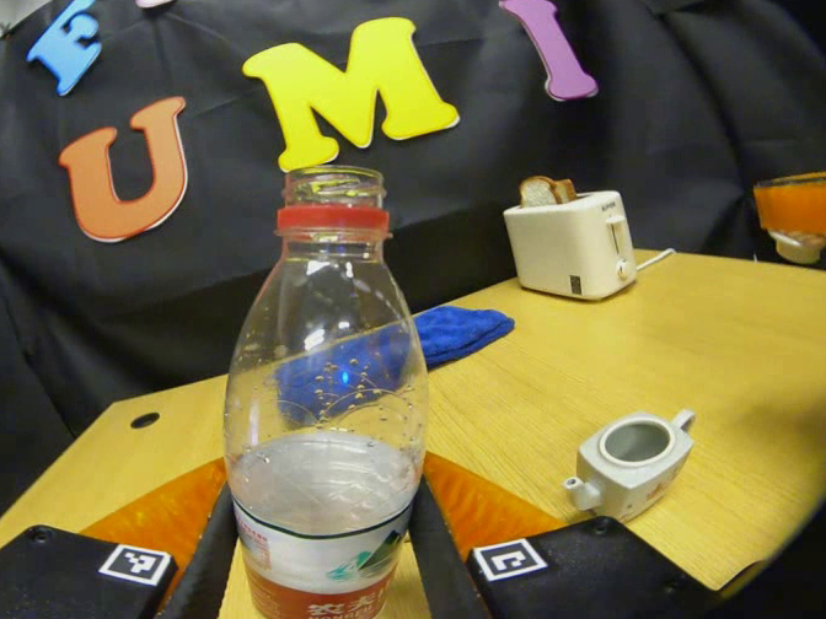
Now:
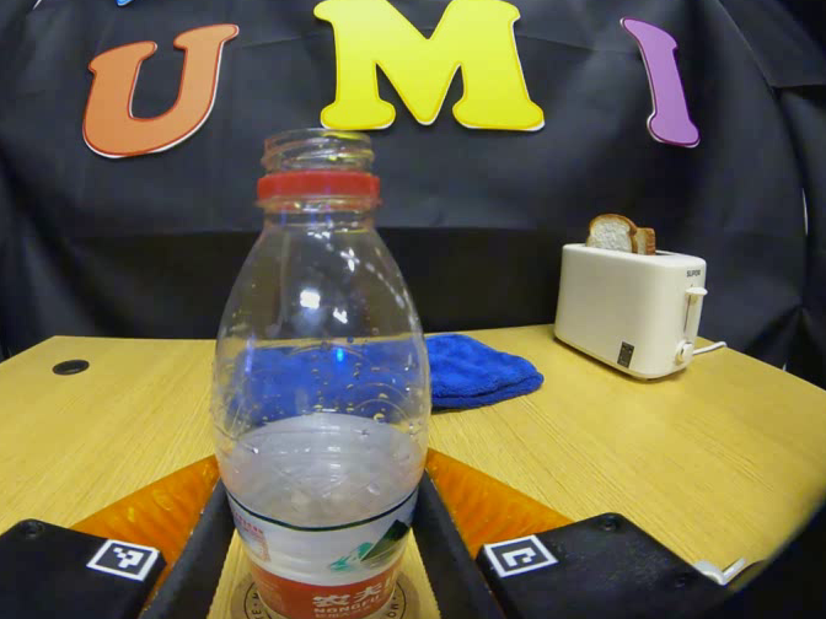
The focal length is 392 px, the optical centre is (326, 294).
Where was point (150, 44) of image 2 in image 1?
[109, 130]
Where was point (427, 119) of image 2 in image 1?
[364, 143]
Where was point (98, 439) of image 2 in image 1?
[205, 456]
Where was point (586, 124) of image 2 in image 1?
[495, 106]
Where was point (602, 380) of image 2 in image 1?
[565, 309]
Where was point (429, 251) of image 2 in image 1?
[400, 248]
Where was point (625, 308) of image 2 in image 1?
[564, 249]
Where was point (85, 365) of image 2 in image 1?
[156, 415]
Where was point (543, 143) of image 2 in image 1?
[463, 133]
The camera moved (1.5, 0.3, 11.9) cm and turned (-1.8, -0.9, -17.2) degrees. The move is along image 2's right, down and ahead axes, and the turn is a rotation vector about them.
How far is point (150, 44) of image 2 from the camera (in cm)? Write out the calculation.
Same point in image 1: (109, 130)
Lens distortion: too large to triangulate
Depth ≈ 50.8 cm
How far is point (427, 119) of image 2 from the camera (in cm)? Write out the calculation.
Same point in image 1: (364, 143)
Lens distortion: too large to triangulate
Depth ≈ 47.3 cm
